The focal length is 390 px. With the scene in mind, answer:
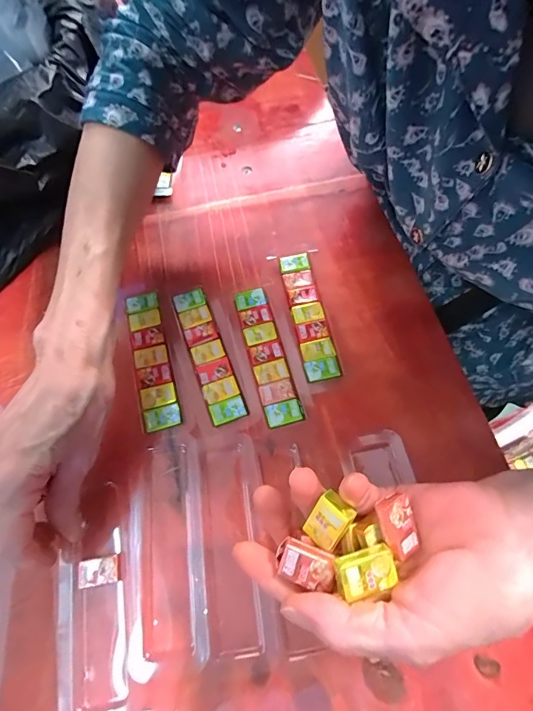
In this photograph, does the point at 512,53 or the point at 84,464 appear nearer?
the point at 512,53

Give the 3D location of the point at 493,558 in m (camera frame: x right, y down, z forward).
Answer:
(0.089, 0.080, 0.154)

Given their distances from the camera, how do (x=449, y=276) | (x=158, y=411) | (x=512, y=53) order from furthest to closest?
1. (x=449, y=276)
2. (x=158, y=411)
3. (x=512, y=53)

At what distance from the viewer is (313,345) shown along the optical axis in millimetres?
309

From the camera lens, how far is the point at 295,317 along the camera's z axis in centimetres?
31.9

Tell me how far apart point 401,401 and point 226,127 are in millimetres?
348

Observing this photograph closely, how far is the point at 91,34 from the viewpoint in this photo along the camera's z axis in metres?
0.337

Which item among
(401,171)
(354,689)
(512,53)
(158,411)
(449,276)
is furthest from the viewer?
(449,276)

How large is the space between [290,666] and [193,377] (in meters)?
0.193

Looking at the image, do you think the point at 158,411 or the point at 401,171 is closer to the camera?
the point at 401,171

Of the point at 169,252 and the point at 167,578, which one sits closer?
the point at 167,578

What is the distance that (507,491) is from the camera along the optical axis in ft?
0.559

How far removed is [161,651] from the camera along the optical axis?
23.3 centimetres

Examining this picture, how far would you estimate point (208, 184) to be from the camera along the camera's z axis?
393 millimetres

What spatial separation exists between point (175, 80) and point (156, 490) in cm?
28.1

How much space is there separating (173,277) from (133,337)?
2.70 inches

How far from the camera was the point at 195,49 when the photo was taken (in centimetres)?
23.9

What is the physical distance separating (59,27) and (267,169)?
0.211 meters

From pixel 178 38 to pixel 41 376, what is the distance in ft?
0.720

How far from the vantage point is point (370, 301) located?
33.3cm

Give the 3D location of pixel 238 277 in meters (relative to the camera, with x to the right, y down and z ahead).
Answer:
(-0.025, -0.070, 0.347)

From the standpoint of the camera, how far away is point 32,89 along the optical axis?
11.29 inches

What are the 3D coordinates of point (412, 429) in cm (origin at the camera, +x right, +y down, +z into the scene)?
(10.8, 5.5, 28.7)
